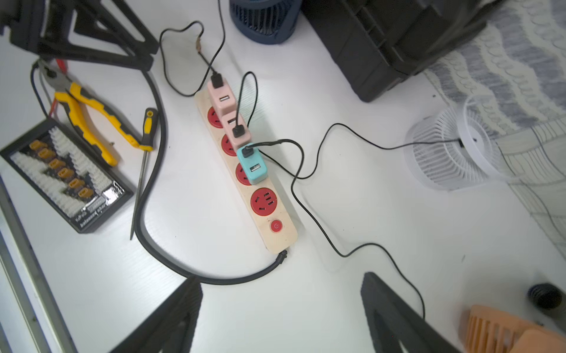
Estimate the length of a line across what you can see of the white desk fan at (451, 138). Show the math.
Actual size ≈ 12.6 cm
Endpoints: (444, 110), (465, 187)
Size in the image = √((465 − 444)² + (187 − 110)²) = 80 px
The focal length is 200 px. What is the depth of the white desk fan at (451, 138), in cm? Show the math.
Distance = focal length × actual size ÷ size in the image = 200 × 12.6 ÷ 80 = 31.5 cm
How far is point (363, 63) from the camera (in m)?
0.329
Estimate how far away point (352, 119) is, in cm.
38.1
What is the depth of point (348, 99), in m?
0.390
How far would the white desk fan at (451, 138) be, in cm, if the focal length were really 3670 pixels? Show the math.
Distance = focal length × actual size ÷ size in the image = 3670 × 12.6 ÷ 80 = 578.0 cm
